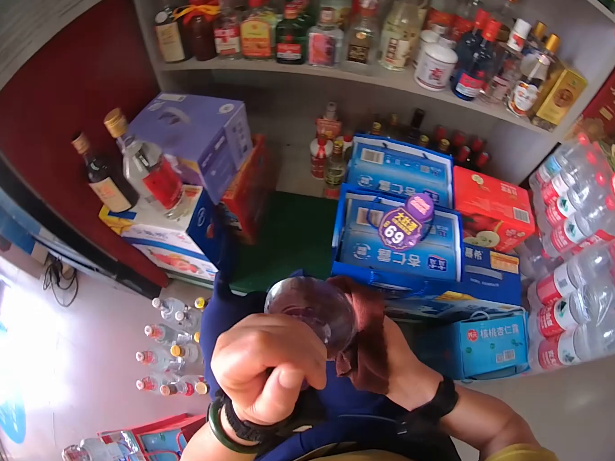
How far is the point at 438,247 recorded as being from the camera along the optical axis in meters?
0.48

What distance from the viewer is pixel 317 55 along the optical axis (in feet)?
1.53

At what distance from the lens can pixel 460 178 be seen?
0.51m

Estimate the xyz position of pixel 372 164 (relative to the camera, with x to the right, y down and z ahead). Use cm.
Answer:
(13.5, -13.9, 56.0)

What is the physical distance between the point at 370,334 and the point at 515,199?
467mm

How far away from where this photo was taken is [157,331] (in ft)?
2.13

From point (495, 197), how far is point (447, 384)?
16.06 inches

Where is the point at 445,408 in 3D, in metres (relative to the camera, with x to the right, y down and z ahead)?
(0.160, 0.220, 0.256)

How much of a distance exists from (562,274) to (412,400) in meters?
0.49

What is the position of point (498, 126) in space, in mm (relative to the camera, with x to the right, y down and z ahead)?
(572, -322, 653)

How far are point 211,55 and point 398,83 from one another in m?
0.41

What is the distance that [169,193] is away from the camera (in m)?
0.43

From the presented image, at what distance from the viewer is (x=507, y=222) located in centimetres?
46.6

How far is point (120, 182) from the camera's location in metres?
0.44

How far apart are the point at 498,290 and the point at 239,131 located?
68.1 centimetres

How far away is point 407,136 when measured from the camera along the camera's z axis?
0.82 meters

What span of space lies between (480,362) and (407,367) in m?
0.38

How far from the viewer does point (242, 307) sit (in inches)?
18.58
